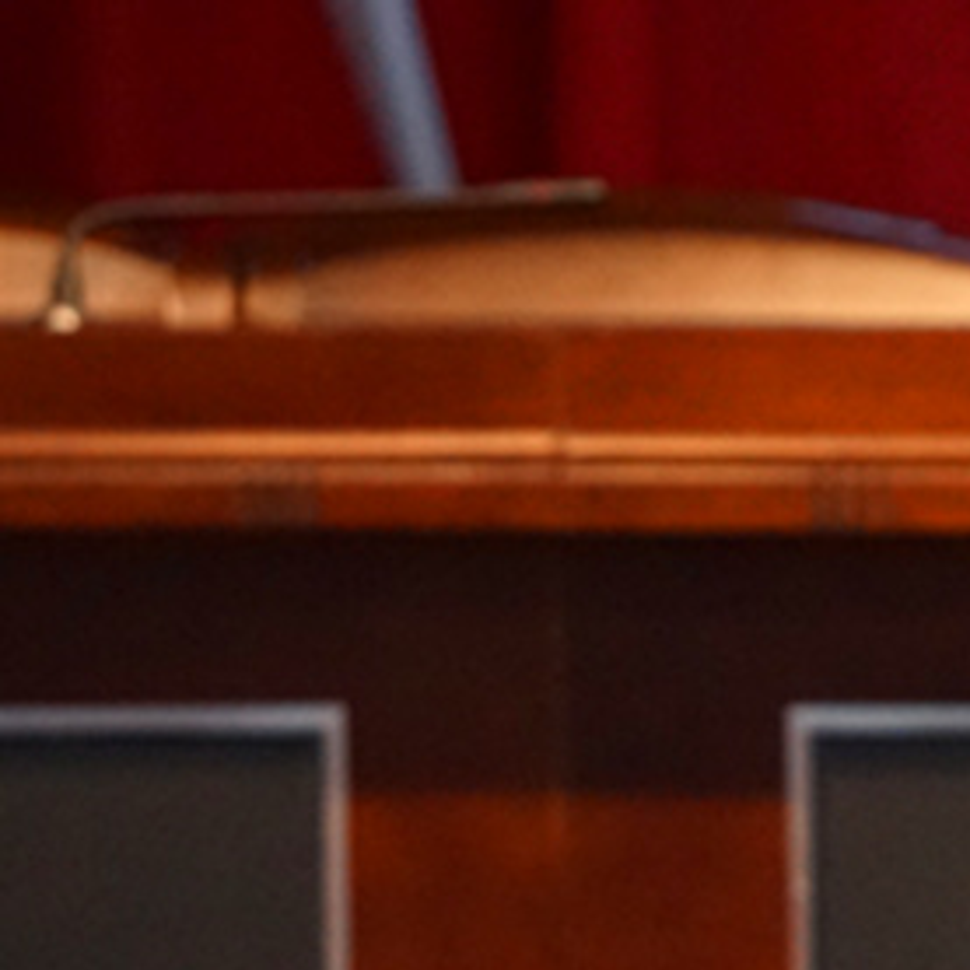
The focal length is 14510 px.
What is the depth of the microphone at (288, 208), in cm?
897.0
